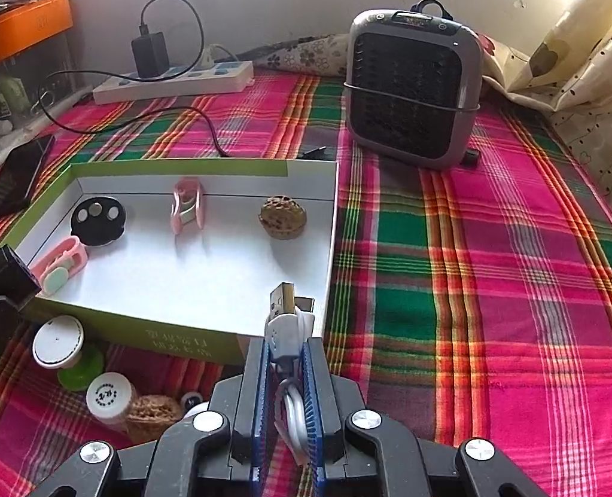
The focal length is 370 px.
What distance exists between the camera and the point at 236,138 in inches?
14.19

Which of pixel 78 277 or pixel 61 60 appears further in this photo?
pixel 61 60

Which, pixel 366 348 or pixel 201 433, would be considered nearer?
pixel 201 433

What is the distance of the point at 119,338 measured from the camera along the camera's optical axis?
0.600 ft

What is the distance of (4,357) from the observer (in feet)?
0.585

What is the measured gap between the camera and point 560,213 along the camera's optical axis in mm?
274

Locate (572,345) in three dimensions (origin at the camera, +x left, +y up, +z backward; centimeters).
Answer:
(-17.0, -6.0, -18.2)

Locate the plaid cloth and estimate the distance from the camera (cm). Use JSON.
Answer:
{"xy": [492, 304], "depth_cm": 20.9}

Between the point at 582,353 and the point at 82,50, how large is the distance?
847 mm

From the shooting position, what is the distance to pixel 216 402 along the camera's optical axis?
8.6 centimetres

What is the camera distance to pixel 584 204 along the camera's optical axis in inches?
11.26

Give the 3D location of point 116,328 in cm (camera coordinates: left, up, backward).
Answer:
(10.1, -4.3, -17.5)

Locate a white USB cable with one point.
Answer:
(286, 327)

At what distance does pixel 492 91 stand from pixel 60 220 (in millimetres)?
546

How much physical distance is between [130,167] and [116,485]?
0.891ft

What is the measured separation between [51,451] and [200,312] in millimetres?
123

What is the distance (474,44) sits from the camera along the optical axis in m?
0.229

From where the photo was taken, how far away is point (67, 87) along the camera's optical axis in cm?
55.6

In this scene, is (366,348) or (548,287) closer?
(366,348)
